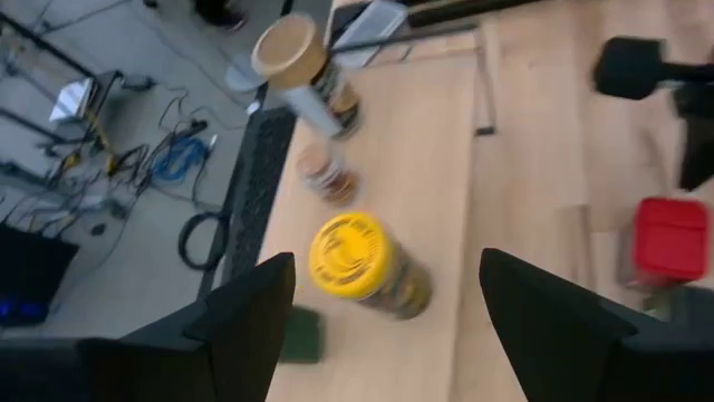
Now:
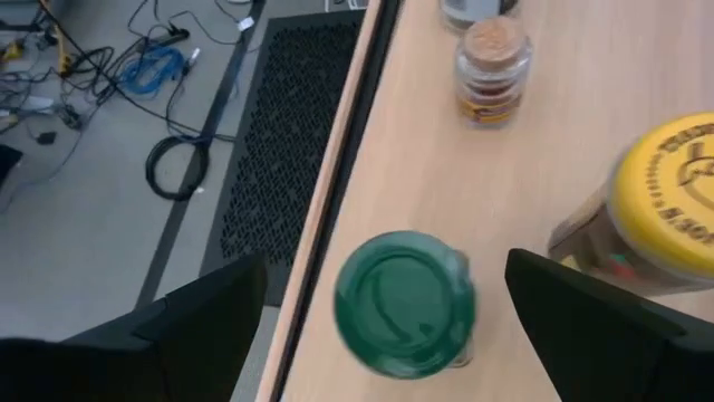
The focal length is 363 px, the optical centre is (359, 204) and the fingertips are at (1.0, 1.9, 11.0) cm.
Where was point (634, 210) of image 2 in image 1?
[310, 269]
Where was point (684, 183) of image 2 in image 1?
[324, 254]
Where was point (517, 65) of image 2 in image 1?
[329, 171]
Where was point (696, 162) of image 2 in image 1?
[330, 242]
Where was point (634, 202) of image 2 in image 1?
[309, 266]
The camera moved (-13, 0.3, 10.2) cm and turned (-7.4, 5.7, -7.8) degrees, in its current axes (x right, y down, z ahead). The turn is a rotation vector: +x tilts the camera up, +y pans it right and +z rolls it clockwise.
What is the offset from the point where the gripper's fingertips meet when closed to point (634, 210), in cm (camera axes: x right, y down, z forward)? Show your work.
In image 1: (310, 269)
Lens distortion: small
Without the rotation = (310, 269) rotated by (7.4, -5.7, 7.8) degrees = (268, 213)
Disparity in x = 268 − 634 = -366 px
Pixels from centre = 268 − 359 = -91 px
Depth = (focal length × move right − pixels from centre × move ahead) ÷ disparity = (363 × (-13) − (-91) × 10.2) ÷ (-366) = (-4719 − (-928.2)) ÷ (-366) = -3790.8 ÷ (-366) = 10.4 cm
Right of the camera = (x − centre x) × depth ÷ focal length = (634 − 359) × 10.4 ÷ 363 = 7.9 cm
Down from the camera = (y − centre y) × depth ÷ focal length = (210 − 204) × 10.4 ÷ 363 = 0.2 cm
From the fingertips = (right, down, depth) − fingertips = (7.9, 0.2, 10.4) − (1.0, 1.9, 11.0) = (6.9, -1.7, -0.6) cm
If I closed now, would that point be between the fingertips? no
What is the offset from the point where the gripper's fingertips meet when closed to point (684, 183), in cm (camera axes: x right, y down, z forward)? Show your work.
In image 1: (324, 254)
Lens distortion: small
Without the rotation = (324, 254) rotated by (7.4, -5.7, 7.8) degrees = (284, 200)
Disparity in x = 284 − 684 = -400 px
Pixels from centre = 284 − 359 = -75 px
Depth = (focal length × move right − pixels from centre × move ahead) ÷ disparity = (363 × (-13) − (-75) × 10.2) ÷ (-400) = (-4719 − (-765)) ÷ (-400) = -3954 ÷ (-400) = 9.9 cm
Right of the camera = (x − centre x) × depth ÷ focal length = (684 − 359) × 9.9 ÷ 363 = 8.9 cm
Down from the camera = (y − centre y) × depth ÷ focal length = (183 − 204) × 9.9 ÷ 363 = -0.6 cm
From the fingertips = (right, down, depth) − fingertips = (8.9, -0.6, 9.9) − (1.0, 1.9, 11.0) = (7.9, -2.5, -1.1) cm
If I closed now, would that point be between the fingertips? no
